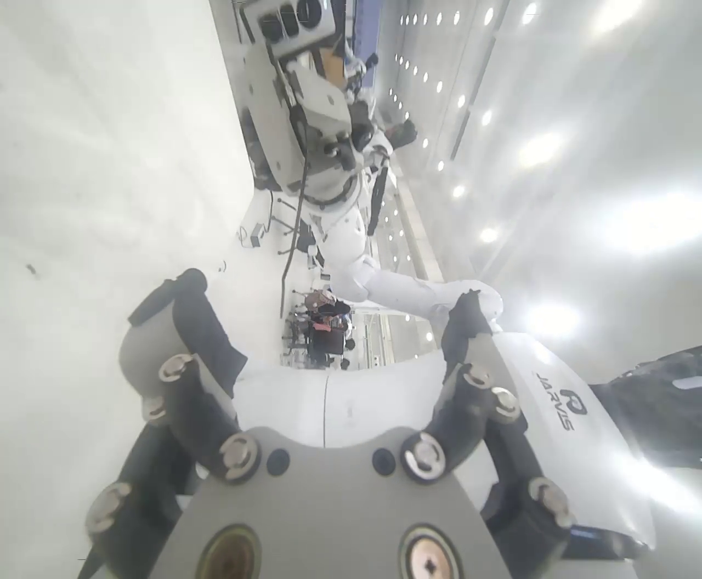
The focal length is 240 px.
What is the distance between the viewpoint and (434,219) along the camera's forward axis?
5.891 metres

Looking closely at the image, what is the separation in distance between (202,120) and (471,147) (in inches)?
239.40

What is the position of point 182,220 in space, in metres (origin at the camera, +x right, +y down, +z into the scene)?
(-0.234, -0.102, 0.370)

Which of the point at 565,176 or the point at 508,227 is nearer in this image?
the point at 565,176

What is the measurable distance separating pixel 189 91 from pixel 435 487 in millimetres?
544

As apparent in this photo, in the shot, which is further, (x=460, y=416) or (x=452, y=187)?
(x=452, y=187)

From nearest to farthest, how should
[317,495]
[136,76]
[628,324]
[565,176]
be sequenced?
[317,495], [136,76], [628,324], [565,176]

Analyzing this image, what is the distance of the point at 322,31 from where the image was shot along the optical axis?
7.16 inches

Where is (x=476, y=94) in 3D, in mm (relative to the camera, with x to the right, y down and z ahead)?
(2735, -3805, 4824)

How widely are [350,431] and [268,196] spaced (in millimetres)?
3062

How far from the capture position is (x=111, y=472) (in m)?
0.251

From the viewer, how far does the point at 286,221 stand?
11.924 ft

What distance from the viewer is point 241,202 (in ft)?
1.902

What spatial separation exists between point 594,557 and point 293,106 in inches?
21.35

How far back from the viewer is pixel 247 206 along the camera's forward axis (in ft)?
2.000

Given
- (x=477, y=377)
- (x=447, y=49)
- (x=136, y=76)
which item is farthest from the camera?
(x=447, y=49)

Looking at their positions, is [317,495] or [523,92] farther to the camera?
[523,92]

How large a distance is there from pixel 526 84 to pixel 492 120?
67.5 centimetres

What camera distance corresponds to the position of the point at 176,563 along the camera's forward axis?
0.148 ft

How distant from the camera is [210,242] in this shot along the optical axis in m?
0.448

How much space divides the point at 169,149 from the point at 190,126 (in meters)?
0.078

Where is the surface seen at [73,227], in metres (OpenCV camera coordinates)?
(-0.237, -0.054, 0.219)

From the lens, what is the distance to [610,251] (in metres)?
3.013
